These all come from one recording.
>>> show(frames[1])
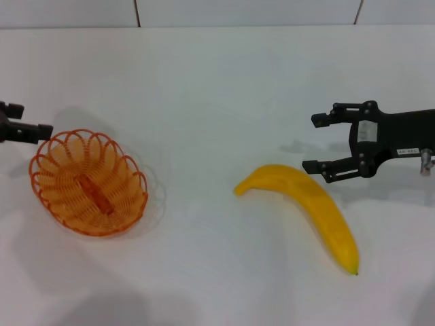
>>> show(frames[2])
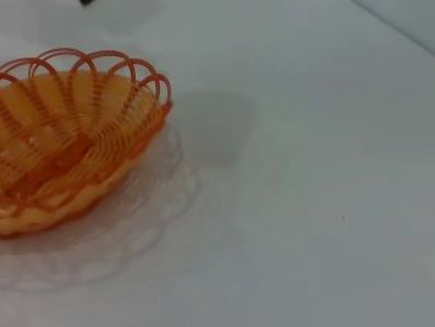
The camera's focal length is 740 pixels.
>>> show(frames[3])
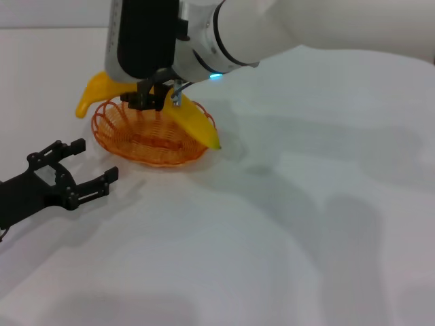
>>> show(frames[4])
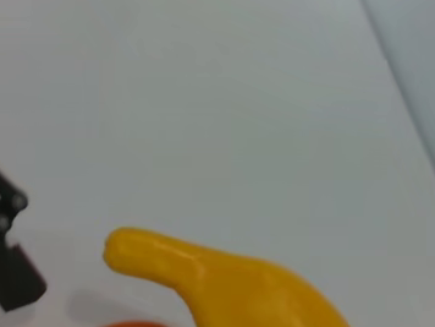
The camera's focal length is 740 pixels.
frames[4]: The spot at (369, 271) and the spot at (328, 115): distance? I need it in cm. Around 10.3 centimetres.
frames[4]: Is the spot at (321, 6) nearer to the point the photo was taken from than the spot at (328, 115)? No.
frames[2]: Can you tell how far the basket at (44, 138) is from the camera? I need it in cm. Close to 47.0 centimetres.
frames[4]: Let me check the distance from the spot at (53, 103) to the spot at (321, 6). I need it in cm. I get 24.4 centimetres.
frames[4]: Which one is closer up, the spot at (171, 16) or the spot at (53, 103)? Closer: the spot at (53, 103)
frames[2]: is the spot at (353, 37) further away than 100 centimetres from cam No.
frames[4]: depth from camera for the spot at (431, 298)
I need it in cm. It's about 40.8 centimetres away.
